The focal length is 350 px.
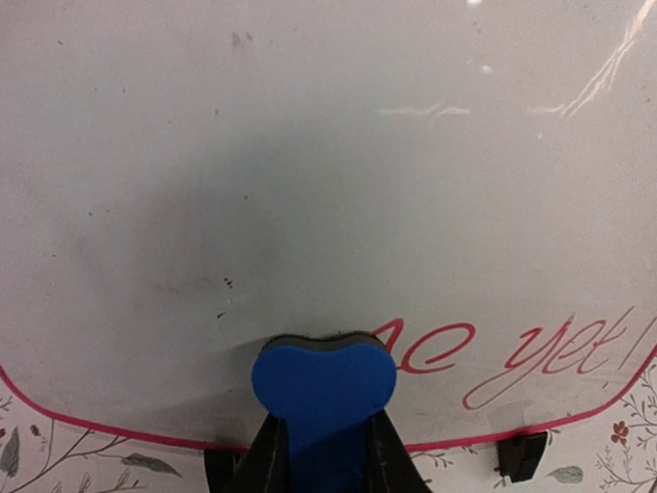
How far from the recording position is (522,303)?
10.7 centimetres

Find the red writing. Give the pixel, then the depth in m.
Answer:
(516,357), 0.120 m

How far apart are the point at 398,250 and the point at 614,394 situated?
0.173m

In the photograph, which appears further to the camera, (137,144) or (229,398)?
(229,398)

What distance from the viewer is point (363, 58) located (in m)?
0.073

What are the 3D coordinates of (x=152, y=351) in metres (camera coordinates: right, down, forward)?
(-0.064, 0.038, 0.115)

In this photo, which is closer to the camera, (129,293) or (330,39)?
(330,39)

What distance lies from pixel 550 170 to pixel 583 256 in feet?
0.121

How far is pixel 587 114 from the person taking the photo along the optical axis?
7.7cm

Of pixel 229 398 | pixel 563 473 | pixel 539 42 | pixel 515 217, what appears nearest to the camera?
pixel 539 42

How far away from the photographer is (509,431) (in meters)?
0.148

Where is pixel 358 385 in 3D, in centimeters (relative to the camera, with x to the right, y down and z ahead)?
(0.7, 3.5, 8.4)

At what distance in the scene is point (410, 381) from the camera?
0.123 m

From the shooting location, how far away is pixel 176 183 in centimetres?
8.6

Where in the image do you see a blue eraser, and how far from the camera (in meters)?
(323, 378), 0.083 meters

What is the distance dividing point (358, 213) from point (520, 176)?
4.6cm

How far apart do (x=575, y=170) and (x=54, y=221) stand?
0.160 m

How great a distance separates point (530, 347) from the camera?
118 millimetres

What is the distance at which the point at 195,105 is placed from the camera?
77mm
